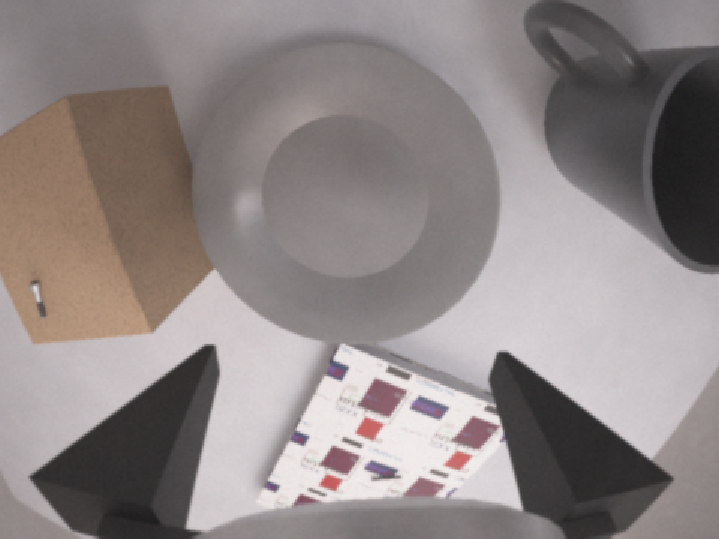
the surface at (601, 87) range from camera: 12.8 cm
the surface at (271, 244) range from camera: 22.0 cm
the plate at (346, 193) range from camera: 20.7 cm
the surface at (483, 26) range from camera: 17.1 cm
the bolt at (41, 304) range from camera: 15.8 cm
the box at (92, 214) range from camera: 14.1 cm
